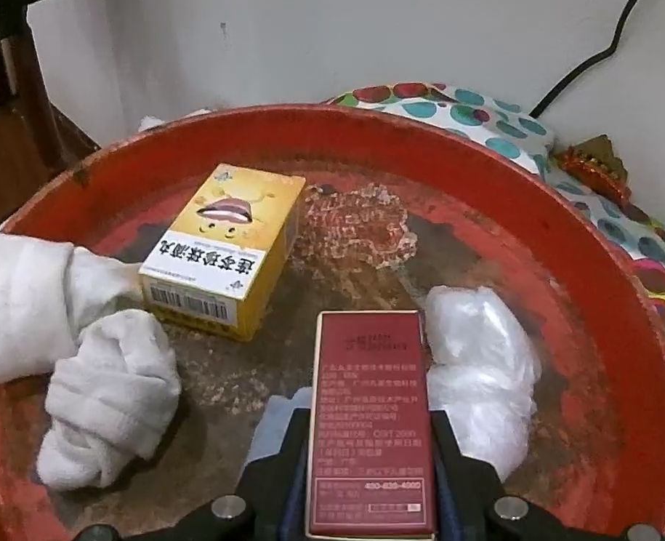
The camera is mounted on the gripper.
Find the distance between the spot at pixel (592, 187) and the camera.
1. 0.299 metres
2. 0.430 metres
1. 0.299 metres
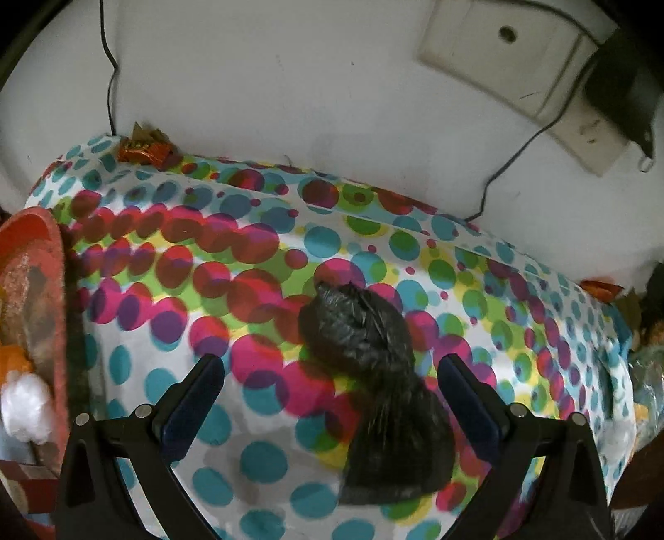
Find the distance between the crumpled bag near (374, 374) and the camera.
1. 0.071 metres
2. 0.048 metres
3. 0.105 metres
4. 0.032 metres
3. 0.105 metres
